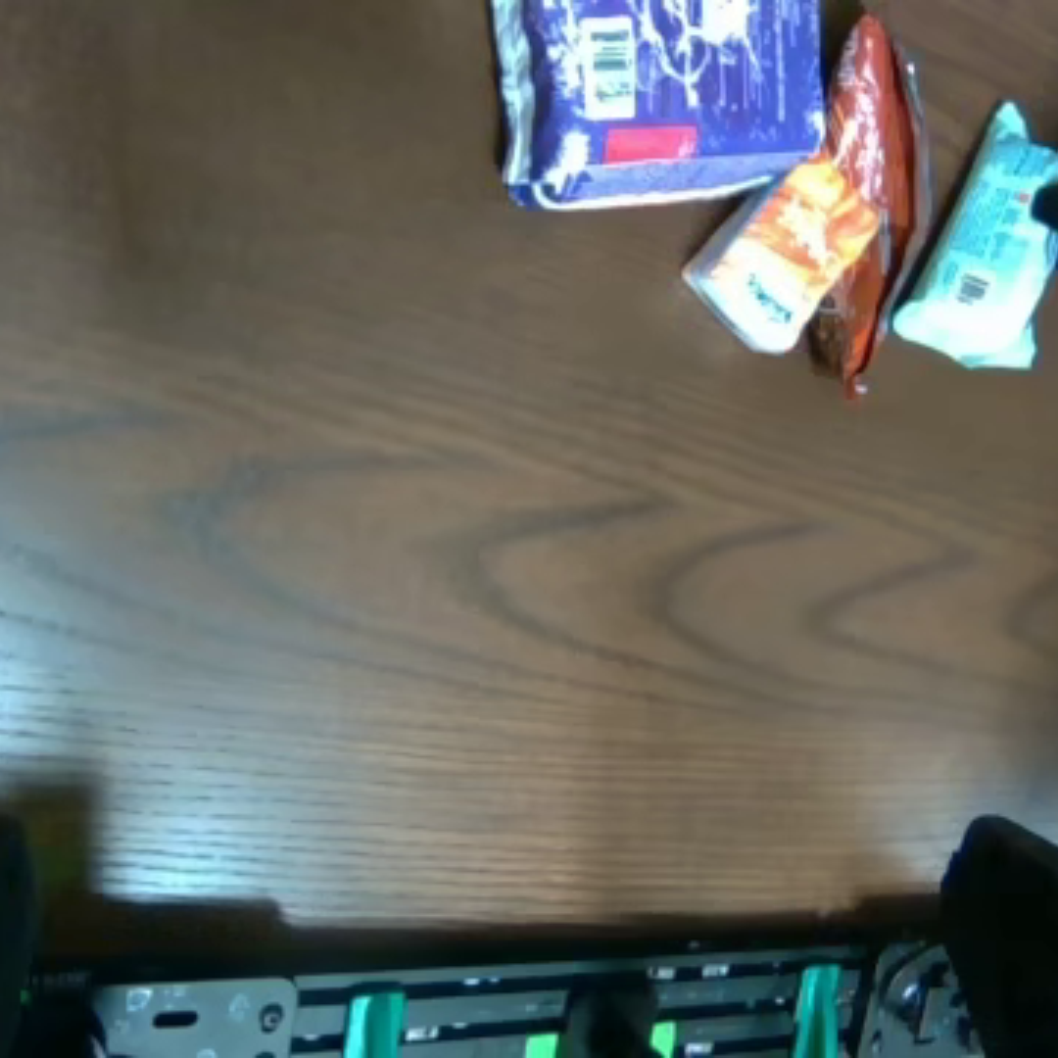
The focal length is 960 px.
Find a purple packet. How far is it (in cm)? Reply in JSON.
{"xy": [665, 98], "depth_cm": 34.8}
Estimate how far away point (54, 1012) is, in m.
0.33
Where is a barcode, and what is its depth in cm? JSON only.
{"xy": [601, 77], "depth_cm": 33.7}
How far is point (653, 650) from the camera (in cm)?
44.3
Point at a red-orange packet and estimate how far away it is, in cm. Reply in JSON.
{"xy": [874, 127], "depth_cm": 41.0}
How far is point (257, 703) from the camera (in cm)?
37.1
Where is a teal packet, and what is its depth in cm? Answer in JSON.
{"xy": [965, 312], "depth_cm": 45.8}
